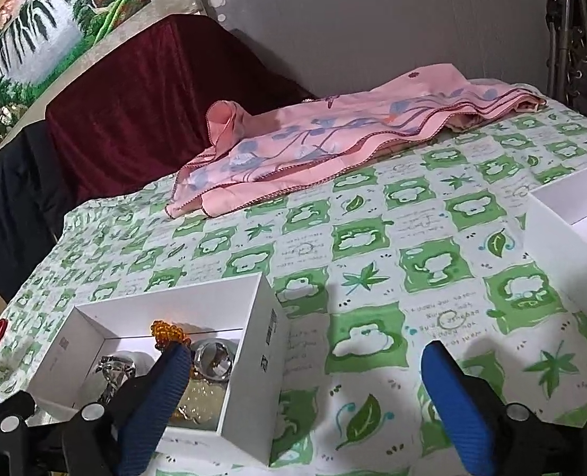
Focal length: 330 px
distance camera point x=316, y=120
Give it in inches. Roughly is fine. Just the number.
20

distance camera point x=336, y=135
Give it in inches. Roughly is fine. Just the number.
15

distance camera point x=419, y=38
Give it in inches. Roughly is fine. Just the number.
22

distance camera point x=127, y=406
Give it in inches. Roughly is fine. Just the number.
3

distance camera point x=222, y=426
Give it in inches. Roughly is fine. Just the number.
4

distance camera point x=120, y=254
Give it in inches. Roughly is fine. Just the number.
15

